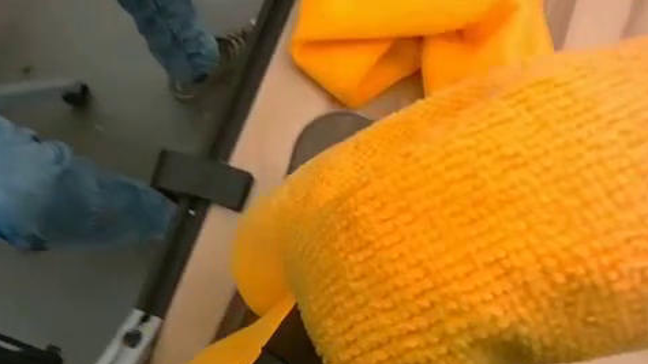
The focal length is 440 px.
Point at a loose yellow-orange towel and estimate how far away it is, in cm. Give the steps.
Location: (403, 38)
Edges: (289, 48), (553, 48)
Size in pixels = 553 - 289 = 264 px
Actual size ~ 17.1 cm
Depth = focal length * actual size / size in pixels = 440 * 17.1 / 264 = 28.5 cm
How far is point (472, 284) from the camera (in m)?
0.07
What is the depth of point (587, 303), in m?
0.07
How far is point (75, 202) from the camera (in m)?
0.53
